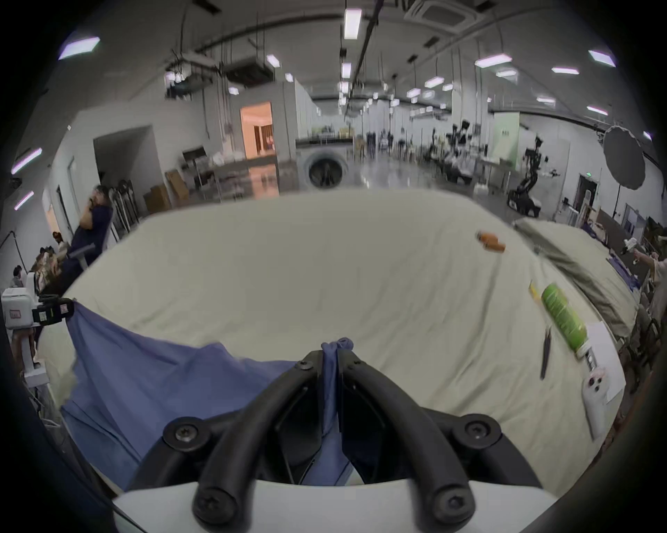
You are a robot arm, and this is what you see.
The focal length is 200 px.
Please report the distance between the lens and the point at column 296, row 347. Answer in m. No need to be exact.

0.3 meters

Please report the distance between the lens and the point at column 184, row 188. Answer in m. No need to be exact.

4.3 meters

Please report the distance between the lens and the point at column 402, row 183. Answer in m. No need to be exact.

3.7 meters

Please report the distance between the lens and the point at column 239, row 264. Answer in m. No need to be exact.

0.4 meters

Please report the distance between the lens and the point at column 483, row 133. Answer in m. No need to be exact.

4.2 meters

